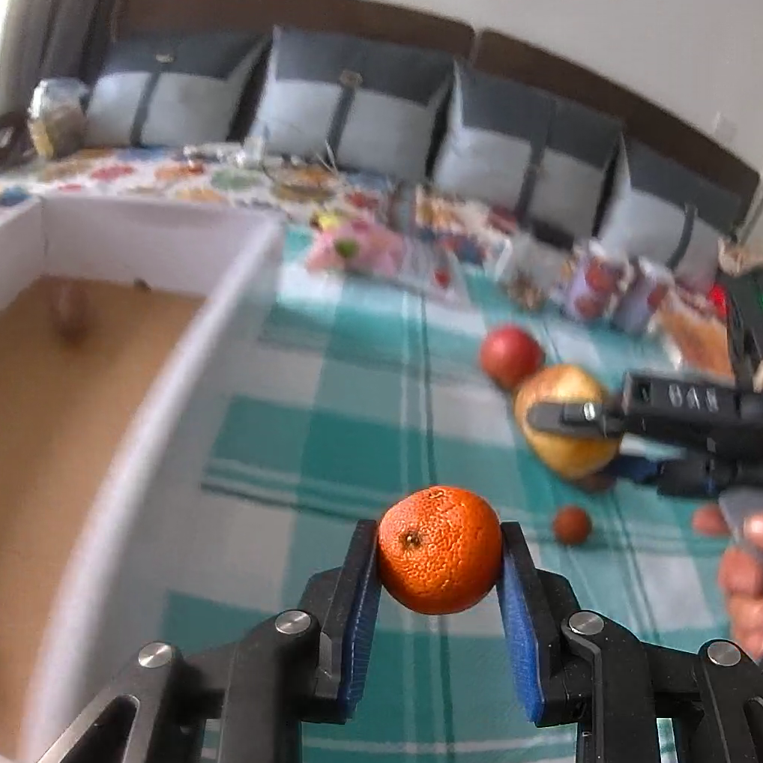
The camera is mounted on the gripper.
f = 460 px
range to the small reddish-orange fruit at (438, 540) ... 0.105 metres
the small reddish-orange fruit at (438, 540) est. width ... 0.029 metres
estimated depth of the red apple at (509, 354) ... 0.441 metres
